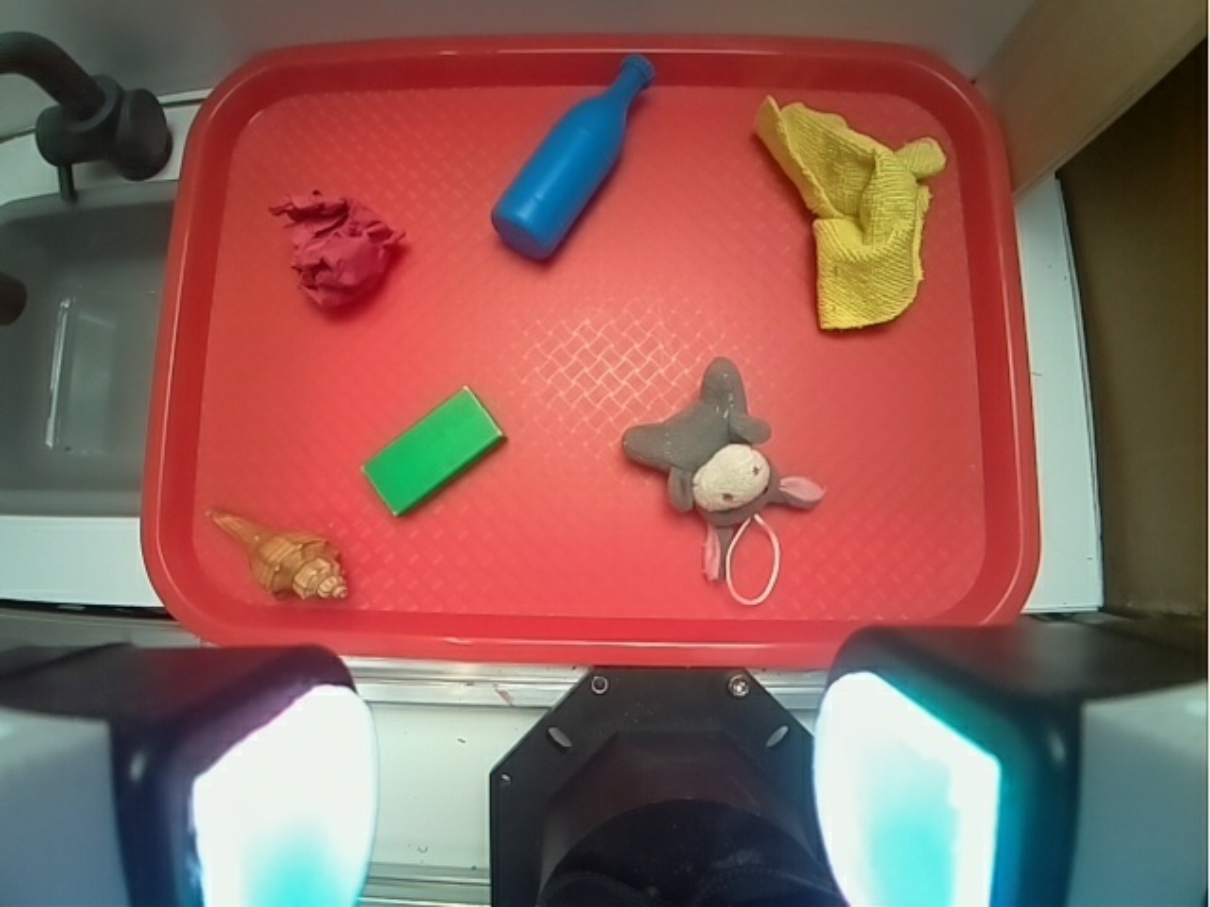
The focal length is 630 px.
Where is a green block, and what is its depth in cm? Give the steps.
Pixel: (426, 458)
Edge pixels: (378, 494), (484, 412)
Apparent size = sqrt((484 - 378)**2 + (494 - 412)**2) = 134 px
Actual size ~ 6.2 cm
Depth = focal length * actual size / apparent size = 630 * 6.2 / 134 = 29.1 cm
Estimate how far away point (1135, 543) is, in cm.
28.1
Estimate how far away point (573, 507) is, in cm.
30.1
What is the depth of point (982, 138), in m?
0.304
